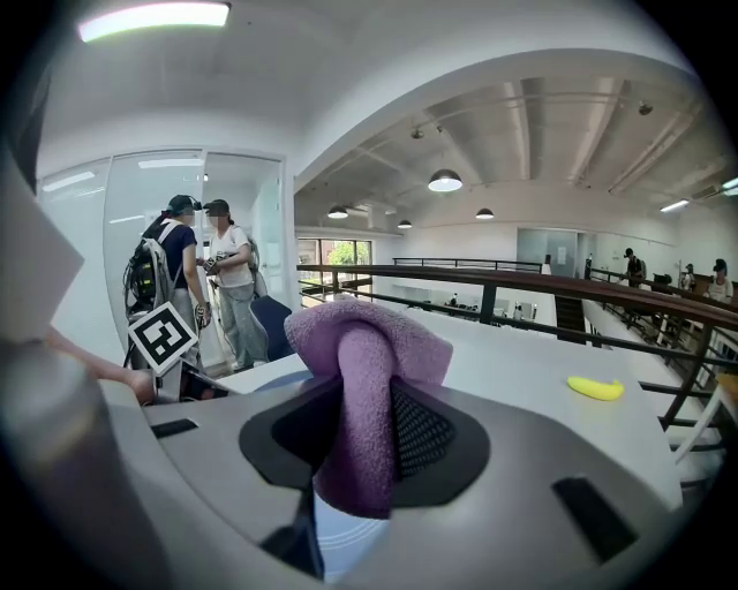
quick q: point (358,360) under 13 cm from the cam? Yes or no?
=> Yes.
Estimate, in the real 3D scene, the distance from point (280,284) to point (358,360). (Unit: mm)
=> 2462 mm.
